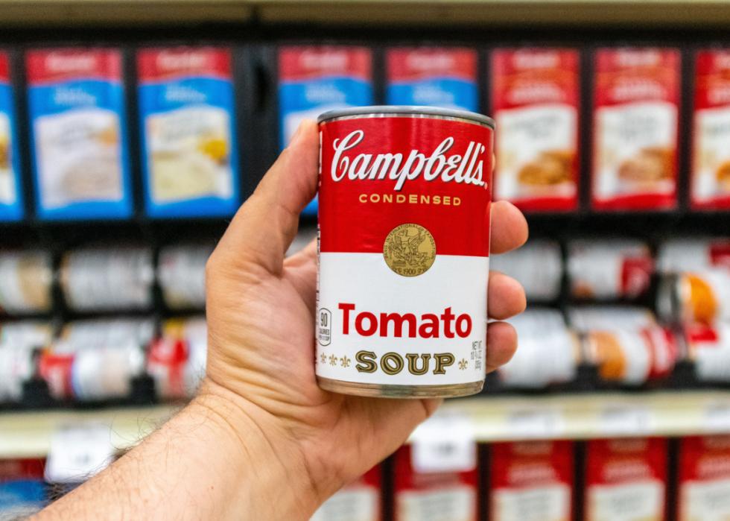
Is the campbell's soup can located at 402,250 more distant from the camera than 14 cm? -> Yes.
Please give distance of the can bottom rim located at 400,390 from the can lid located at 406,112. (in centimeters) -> Approximately 10.5 cm.
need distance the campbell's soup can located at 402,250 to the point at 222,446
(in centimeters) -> Approximately 11.2 cm.
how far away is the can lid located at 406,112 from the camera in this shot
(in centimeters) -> Approximately 32.9 cm.
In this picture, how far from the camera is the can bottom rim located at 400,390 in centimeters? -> Approximately 32.4 cm.
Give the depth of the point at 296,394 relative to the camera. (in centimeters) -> Approximately 37.8 cm.
